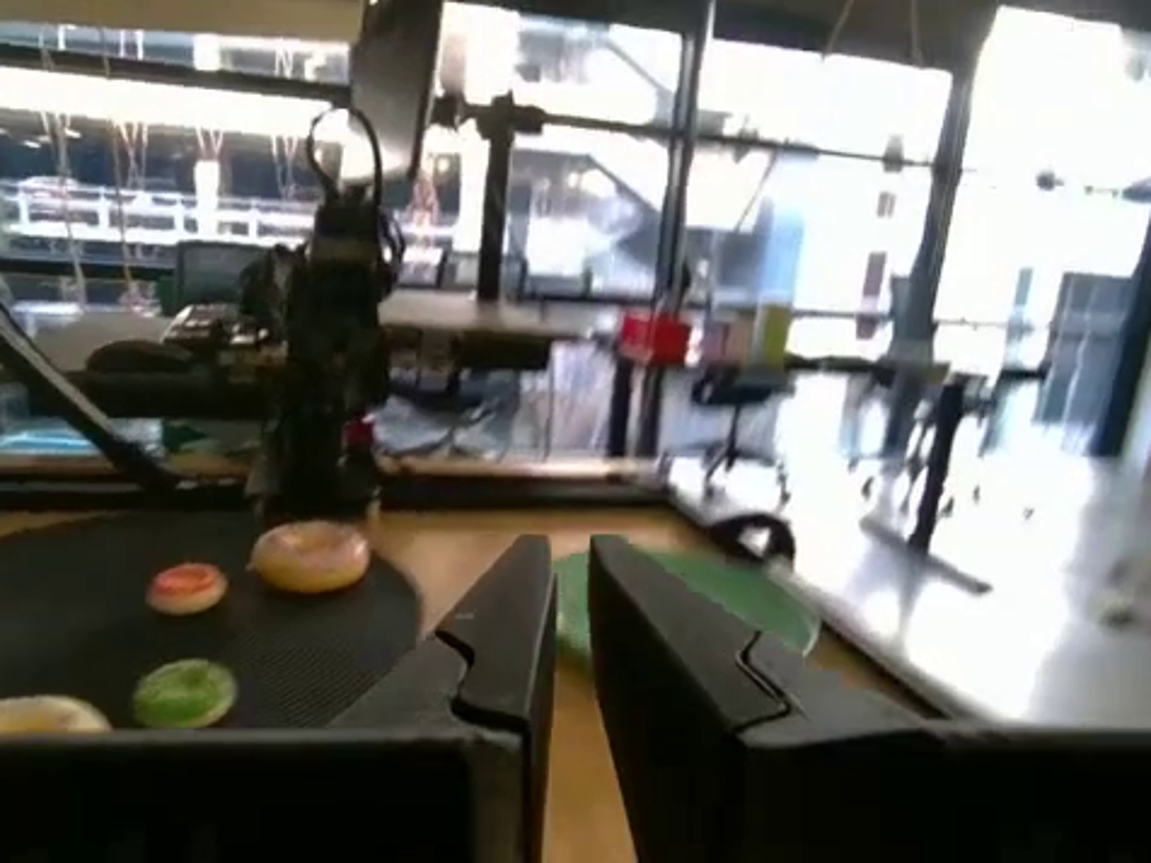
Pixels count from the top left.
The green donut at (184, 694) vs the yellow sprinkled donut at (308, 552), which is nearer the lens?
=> The green donut
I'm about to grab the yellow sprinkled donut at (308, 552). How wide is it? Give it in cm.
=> 8.4 centimetres
